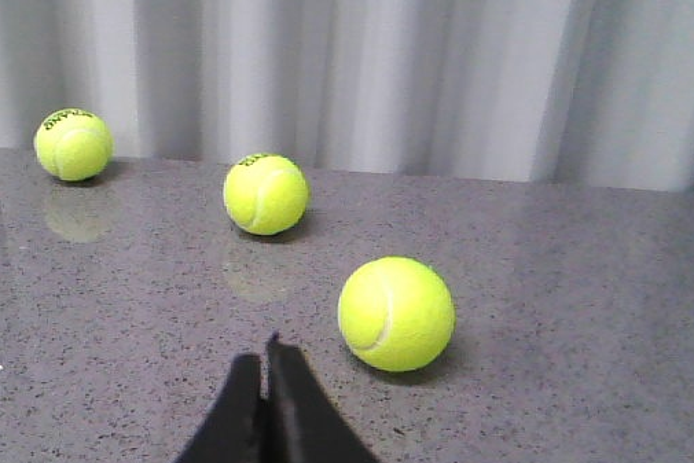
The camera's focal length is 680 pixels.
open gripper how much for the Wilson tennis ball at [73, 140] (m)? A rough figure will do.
0.07
